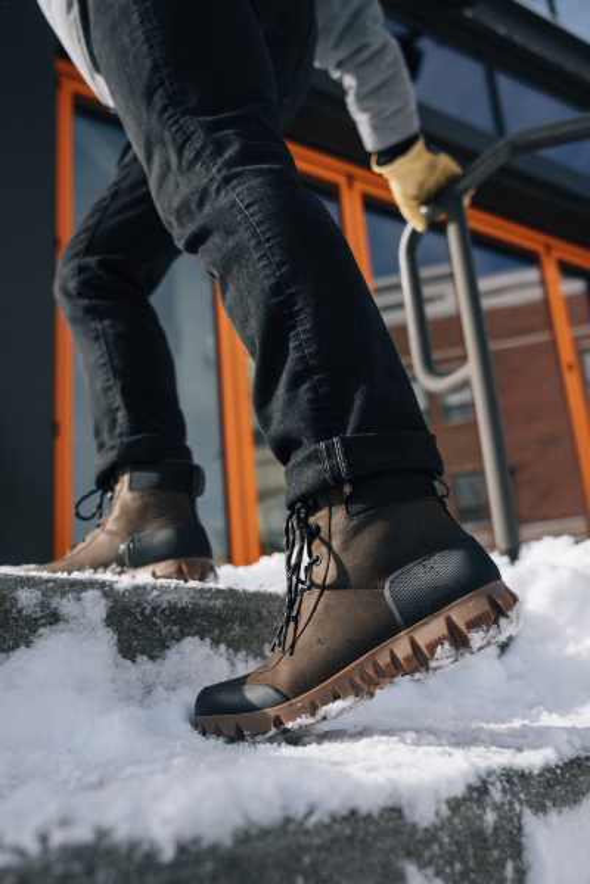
Question: How much greater is the camera distance to the yellow work glove at 416,179 than to the rubber toe cap at 236,699? No need to be exact.
Answer: ~54 cm

Question: Depth to the black shoelace at 292,566, please. No need to be exact.
Answer: ~82 cm

Question: How far is the brown leather boot at 366,609 from where the picture was taken? No need to be exact.
Answer: ~76 cm

Question: the spot at pixel 214,209 vs the spot at pixel 199,559, which is further away
Answer: The spot at pixel 199,559

